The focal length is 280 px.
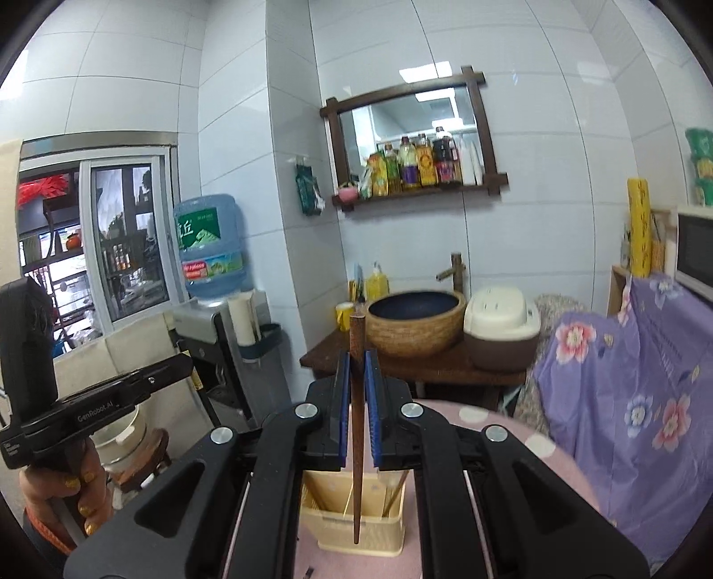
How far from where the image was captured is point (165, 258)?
98.2cm

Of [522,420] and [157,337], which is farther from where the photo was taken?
[157,337]

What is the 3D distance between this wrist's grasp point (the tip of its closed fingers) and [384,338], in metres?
0.750

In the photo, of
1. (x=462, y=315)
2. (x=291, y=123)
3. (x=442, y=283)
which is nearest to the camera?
(x=462, y=315)

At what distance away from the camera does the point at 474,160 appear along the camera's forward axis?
2.968 feet

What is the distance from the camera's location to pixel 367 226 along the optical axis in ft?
4.064

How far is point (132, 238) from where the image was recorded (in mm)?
879

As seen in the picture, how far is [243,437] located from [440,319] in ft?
2.609

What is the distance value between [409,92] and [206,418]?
1748mm

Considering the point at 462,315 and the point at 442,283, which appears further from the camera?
the point at 442,283

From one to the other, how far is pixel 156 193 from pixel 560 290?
179.8 cm

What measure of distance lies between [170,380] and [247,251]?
98.3cm

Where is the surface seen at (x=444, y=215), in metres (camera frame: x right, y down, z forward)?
(0.365, -0.304, 1.081)

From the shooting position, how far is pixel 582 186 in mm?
777

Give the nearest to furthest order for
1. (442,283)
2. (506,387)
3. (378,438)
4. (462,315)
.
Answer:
(378,438) → (506,387) → (462,315) → (442,283)

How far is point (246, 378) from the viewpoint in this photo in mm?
952

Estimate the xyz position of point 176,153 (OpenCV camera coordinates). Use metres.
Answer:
(-0.836, -0.624, 0.955)

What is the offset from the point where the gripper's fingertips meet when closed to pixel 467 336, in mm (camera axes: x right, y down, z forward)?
(311, 102, 592)

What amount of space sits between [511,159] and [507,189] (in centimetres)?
12.8

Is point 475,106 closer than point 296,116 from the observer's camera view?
Yes

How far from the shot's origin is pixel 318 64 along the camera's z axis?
3.560 feet

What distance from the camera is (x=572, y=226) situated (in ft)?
2.777

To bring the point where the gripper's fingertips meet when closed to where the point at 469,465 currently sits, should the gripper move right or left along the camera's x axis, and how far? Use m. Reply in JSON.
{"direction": "right", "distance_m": 0.031}

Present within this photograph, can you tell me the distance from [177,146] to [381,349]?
127.1 cm

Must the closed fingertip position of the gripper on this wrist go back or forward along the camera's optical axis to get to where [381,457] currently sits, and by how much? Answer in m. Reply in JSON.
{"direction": "back", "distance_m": 0.065}

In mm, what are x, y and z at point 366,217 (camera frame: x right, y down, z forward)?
(46, -324, 1230)

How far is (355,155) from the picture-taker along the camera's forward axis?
3.873ft
